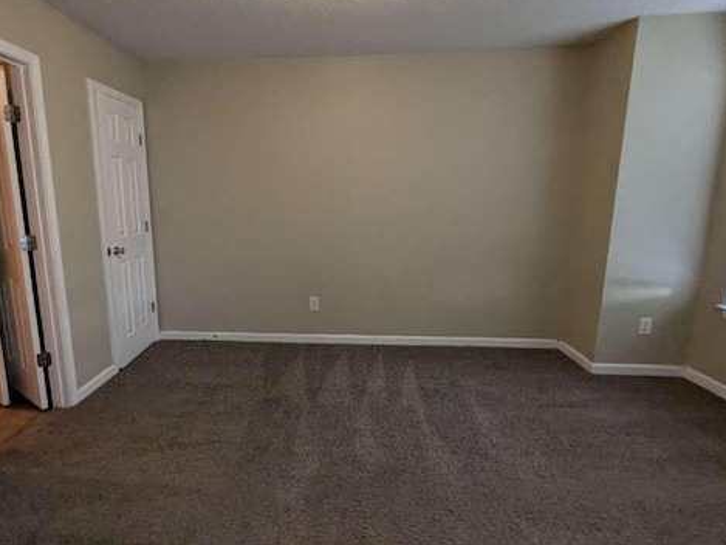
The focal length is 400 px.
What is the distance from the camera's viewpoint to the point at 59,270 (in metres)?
2.26

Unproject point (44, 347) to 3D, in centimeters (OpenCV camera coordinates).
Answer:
(-202, 48, 229)

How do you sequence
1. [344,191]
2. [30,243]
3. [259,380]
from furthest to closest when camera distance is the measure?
[344,191]
[259,380]
[30,243]

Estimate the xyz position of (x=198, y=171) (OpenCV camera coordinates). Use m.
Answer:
(-1.45, -0.89, 3.36)

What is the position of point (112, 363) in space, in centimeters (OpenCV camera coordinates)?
(-192, 69, 284)

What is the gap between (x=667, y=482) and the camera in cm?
215

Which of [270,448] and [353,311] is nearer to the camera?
[270,448]

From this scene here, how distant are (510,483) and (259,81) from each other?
3.27m

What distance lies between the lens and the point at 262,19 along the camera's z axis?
2.48m

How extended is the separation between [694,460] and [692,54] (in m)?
2.46

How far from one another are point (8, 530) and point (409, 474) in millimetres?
1775

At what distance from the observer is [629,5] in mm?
2654

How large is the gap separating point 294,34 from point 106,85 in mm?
1412

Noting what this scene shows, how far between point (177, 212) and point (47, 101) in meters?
1.38

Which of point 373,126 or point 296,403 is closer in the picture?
point 296,403

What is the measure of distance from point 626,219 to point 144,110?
12.6 feet

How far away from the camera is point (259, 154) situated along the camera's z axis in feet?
11.0

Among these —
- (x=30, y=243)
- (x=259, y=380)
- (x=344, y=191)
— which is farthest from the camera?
(x=344, y=191)

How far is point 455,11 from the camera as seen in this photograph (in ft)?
8.38

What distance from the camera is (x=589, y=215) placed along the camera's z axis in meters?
3.36

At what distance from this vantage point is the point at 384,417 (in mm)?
2558

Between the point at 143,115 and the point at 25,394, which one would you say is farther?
the point at 143,115

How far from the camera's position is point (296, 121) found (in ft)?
10.9
